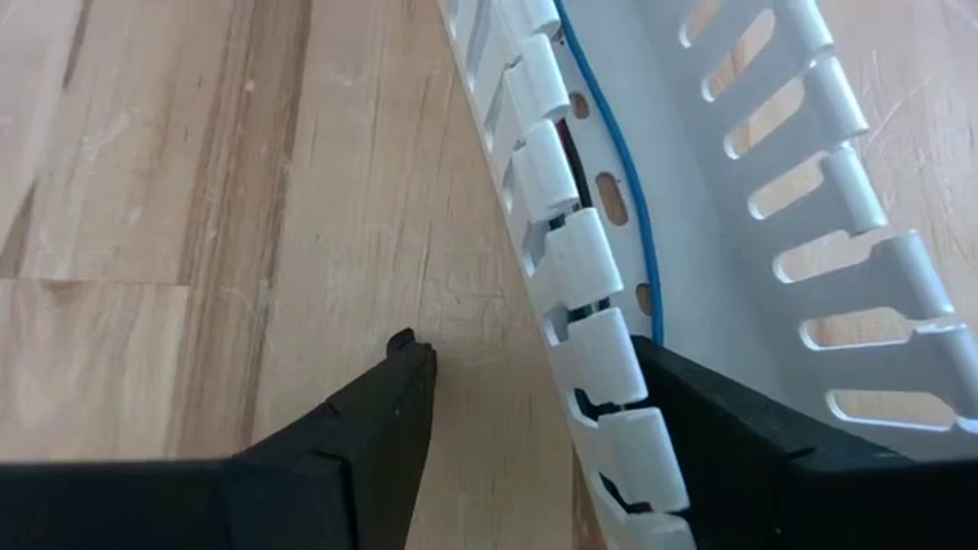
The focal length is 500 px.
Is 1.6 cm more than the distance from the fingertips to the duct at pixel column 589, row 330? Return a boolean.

False

